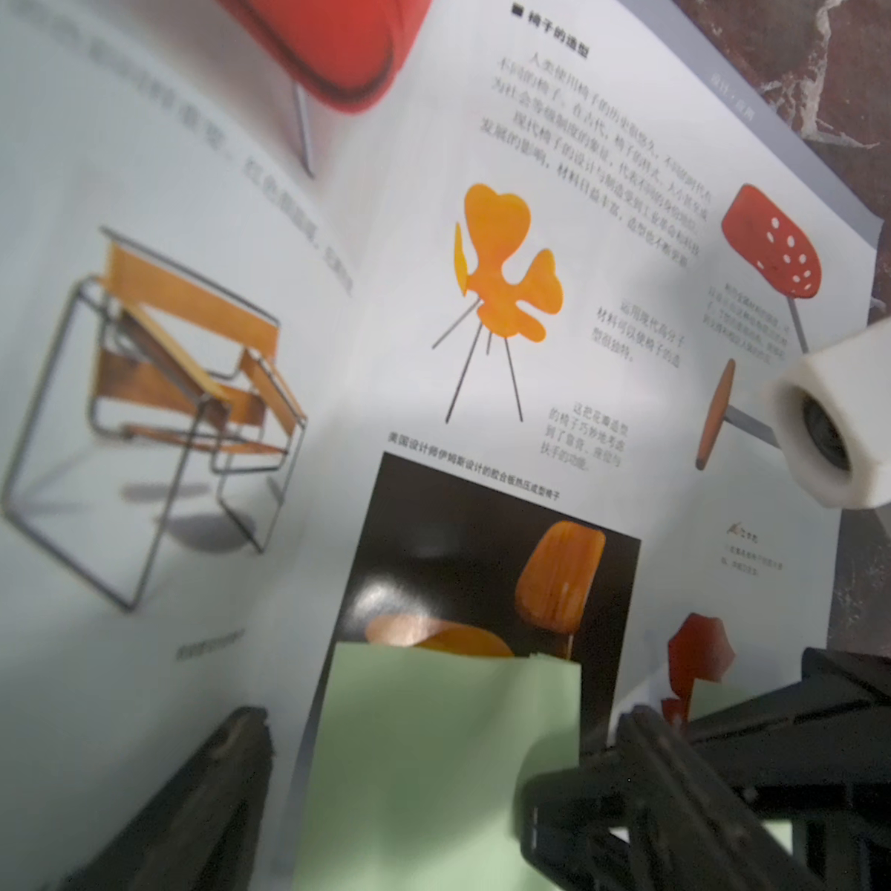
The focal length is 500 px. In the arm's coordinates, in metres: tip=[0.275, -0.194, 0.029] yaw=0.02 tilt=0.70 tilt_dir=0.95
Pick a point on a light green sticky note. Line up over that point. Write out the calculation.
Light green sticky note: at (439, 771)
Where the gripper would land: (412, 696)
Error right in the picture ≈ 0.006 m
Error up in the picture ≈ -0.015 m
Picture right, in the arm's axes = (cos(yaw), sin(yaw)) = (cos(0.02), sin(0.02)) = (1.000, 0.020)
Picture up, in the arm's axes = (-sin(yaw), cos(yaw)) = (-0.020, 1.000)
Move = error right × picture right + error up × picture up = 0.006 × (1.000, 0.020) + (-0.015) × (-0.020, 1.000) = (0.006, -0.015) m
Target = tip + move = (0.275, -0.194) + (0.006, -0.015) = (0.281, -0.209) m
Length of the move = √(0.006² + (-0.015)²) = 0.016 m
Lined up already (within 0.02 m)? 0.016 < 0.02, so yes
